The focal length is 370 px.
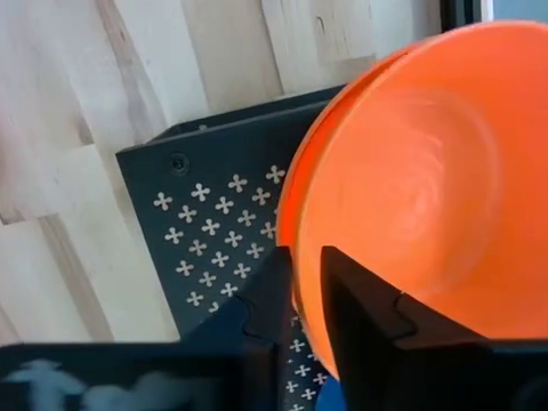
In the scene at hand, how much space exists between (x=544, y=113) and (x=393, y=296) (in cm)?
9.7

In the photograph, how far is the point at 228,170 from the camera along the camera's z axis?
6.06 inches

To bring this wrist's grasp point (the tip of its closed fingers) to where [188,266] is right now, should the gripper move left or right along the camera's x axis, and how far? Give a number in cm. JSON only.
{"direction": "left", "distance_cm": 4.9}

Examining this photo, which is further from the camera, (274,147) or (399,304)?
(274,147)

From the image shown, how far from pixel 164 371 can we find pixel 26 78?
29.0 centimetres

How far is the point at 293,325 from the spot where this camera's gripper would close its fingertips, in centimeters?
8.2

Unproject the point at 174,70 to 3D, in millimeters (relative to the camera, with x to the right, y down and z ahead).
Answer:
(-71, -96, 264)

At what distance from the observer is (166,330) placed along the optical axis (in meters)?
0.326

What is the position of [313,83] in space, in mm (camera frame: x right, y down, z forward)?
(30, -91, 277)

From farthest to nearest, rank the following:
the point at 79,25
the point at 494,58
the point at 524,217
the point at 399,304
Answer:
the point at 79,25 > the point at 524,217 > the point at 494,58 > the point at 399,304

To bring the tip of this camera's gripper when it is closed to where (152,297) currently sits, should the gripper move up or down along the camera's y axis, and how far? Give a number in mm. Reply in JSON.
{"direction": "down", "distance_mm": 59}

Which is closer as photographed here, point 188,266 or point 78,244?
point 188,266

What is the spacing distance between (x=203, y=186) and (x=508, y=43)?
0.378 ft

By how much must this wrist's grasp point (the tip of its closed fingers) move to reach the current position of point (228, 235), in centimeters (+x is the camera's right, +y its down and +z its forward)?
(-3.1, -0.5, 5.3)

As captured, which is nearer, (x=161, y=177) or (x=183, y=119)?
(x=161, y=177)

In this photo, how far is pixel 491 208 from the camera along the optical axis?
150mm

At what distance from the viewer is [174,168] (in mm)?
151

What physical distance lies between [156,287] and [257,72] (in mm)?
191

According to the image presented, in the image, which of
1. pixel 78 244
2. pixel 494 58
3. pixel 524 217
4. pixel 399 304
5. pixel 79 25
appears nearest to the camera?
pixel 399 304

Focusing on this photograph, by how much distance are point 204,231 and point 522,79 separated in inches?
5.05

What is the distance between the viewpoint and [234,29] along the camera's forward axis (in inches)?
10.25

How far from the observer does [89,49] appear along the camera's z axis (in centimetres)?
25.4

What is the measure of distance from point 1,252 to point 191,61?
0.686 feet

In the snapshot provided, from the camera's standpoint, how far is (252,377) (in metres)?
0.038

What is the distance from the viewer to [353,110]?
0.098 m

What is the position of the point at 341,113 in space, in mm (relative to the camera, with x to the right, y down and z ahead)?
(19, -25, 102)

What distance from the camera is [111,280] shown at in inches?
12.06
